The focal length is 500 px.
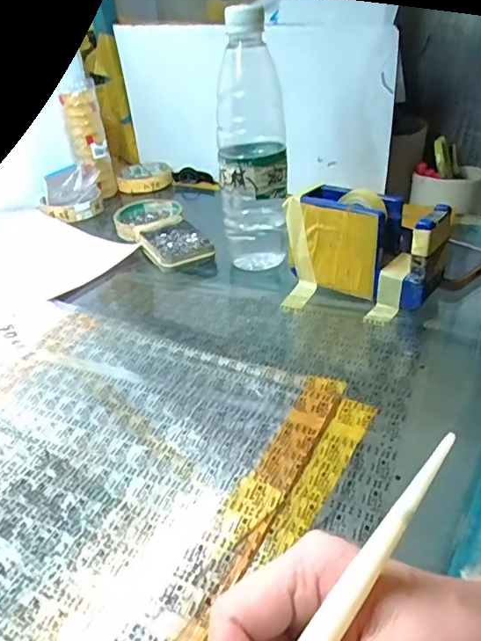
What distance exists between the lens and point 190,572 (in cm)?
24.2

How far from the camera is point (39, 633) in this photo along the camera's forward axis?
22.2cm

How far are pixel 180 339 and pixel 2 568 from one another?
0.205 meters

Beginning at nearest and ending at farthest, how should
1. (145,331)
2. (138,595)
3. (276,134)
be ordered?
(138,595) < (145,331) < (276,134)

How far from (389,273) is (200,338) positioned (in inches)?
6.60

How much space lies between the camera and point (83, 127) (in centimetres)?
71.1

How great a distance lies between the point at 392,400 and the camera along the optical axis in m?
0.332

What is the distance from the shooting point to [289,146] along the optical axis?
0.690 metres

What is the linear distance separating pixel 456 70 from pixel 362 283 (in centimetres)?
37.5

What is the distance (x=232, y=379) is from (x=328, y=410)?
7.3 cm

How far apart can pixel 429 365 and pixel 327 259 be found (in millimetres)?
139

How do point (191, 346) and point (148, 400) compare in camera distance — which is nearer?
point (148, 400)

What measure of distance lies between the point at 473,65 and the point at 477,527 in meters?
0.534

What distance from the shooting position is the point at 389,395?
33.5 cm

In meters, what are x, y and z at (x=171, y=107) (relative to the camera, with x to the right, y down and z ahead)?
(-0.101, -0.313, 0.741)

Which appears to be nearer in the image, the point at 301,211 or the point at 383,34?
the point at 301,211

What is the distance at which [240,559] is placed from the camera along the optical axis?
0.248m

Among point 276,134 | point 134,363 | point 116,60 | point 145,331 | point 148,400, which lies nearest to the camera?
point 148,400

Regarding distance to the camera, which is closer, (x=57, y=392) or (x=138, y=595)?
(x=138, y=595)

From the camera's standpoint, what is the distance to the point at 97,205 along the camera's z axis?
0.703m

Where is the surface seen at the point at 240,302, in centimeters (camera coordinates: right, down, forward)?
(0.0, -1.7, 46.1)

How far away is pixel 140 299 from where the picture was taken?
0.483 meters

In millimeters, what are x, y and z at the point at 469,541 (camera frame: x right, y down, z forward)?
(116, 112, 256)
